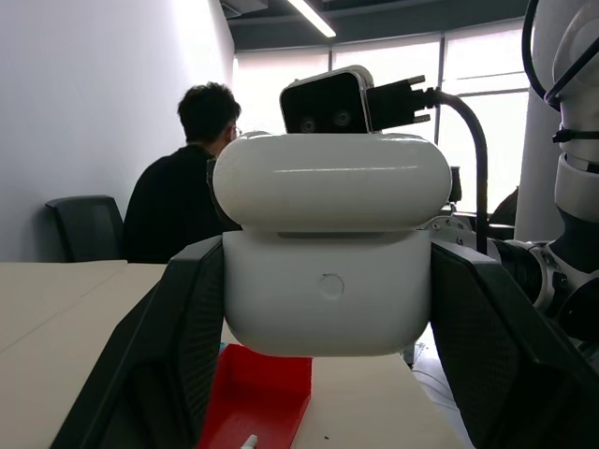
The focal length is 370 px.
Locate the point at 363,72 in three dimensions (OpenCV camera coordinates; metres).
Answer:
(0.033, -0.078, 0.186)

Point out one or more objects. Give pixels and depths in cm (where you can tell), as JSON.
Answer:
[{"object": "white case", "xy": [328, 242], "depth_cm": 8.8}, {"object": "red tray", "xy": [258, 394]}]

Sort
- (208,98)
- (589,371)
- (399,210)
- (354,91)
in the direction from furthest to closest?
(208,98), (354,91), (399,210), (589,371)

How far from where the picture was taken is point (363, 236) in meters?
0.087

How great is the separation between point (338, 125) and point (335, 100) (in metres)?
0.013

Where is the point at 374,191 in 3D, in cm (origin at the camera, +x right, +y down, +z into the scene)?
(1.6, -0.7, 7.8)

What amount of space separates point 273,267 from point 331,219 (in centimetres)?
1.8

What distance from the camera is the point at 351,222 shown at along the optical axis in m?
0.082

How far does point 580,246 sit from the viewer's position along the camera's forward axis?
0.273m

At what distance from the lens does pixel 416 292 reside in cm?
8.6

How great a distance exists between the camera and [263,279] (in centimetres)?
8.7

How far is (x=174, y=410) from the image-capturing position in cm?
6.4

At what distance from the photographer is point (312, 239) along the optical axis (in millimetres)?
88

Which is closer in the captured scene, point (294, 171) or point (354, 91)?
point (294, 171)

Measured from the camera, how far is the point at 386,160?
0.258ft

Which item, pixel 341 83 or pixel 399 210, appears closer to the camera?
pixel 399 210

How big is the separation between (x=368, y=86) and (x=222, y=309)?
0.480 ft
